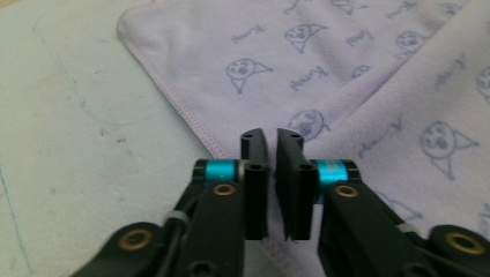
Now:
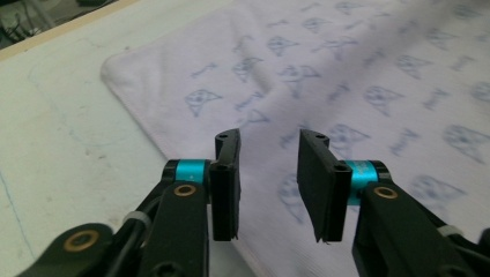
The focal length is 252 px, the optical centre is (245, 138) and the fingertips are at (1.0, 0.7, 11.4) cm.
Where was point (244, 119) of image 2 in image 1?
[302, 100]
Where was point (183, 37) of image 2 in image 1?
out of view
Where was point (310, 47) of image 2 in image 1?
[384, 11]
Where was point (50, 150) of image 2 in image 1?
[56, 125]
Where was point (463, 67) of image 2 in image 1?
out of view
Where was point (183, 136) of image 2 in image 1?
[223, 117]
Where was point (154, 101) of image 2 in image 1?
[185, 69]
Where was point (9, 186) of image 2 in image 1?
[4, 168]
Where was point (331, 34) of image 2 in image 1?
out of view
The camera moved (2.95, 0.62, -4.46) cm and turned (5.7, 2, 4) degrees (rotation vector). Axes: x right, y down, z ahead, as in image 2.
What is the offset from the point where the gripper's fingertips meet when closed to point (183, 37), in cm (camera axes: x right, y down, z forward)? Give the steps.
Same point in image 1: out of view, so can't triangulate
Estimated depth ≈ 27.4 cm
Right of the camera = (x - centre x) * depth / focal length = (183 - 245) * 27.4 / 252 = -6.7 cm
Down from the camera = (y - centre y) * depth / focal length = (37 - 138) * 27.4 / 252 = -11.0 cm
Offset = (right, down, depth) - fingertips = (-6.7, -11.0, 27.4) - (1.0, 0.7, 11.4) = (-7.7, -11.7, 16.0) cm
Between the fingers? no
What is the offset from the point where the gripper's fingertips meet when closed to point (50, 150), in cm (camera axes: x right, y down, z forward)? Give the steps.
Same point in image 1: (56, 125)
Lens distortion: small
Without the rotation = (56, 125) rotated by (-5.7, -2, -4) degrees = (42, 164)
Parallax in y = 164 - 150 = 14 px
Pixels from centre = 164 - 138 = 26 px
Depth = (focal length * move down - pixels from centre * move ahead) / parallax = (252 * 0.62 - 26 * (-4.46)) / 14 = (156.24 - (-115.96)) / 14 = 272.2 / 14 = 19.4 cm
Right of the camera ≈ -15.2 cm
Down from the camera ≈ 0.9 cm
Offset = (right, down, depth) - fingertips = (-15.2, 0.9, 19.4) - (1.0, 0.7, 11.4) = (-16.2, 0.2, 8.0) cm
Between the fingers? no
